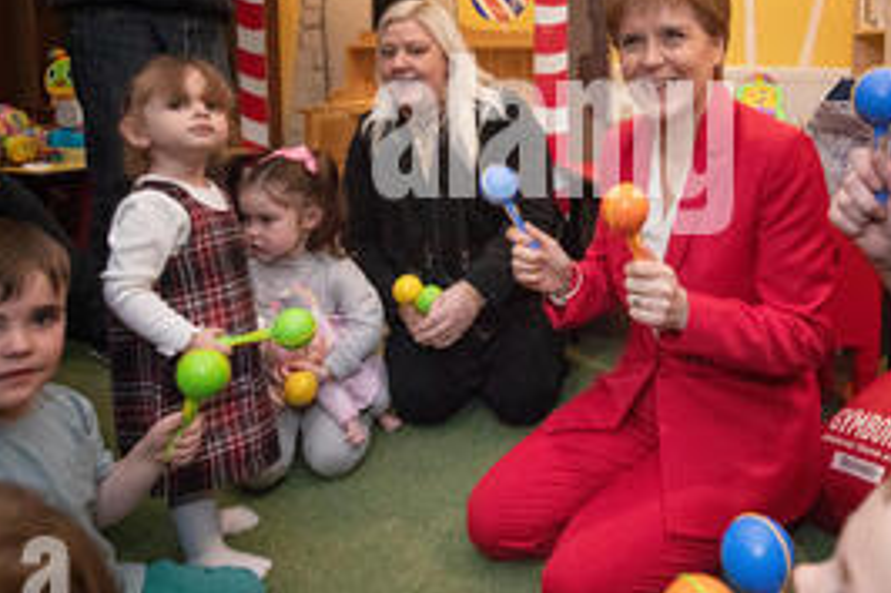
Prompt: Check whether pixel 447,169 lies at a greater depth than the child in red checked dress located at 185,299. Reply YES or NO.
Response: YES.

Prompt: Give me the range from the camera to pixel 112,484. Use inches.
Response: 51.5 in.

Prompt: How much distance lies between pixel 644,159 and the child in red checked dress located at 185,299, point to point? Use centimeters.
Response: 78.9 cm.

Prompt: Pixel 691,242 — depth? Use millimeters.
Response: 1602 mm.

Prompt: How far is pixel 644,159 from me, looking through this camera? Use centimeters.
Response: 172.0 cm.

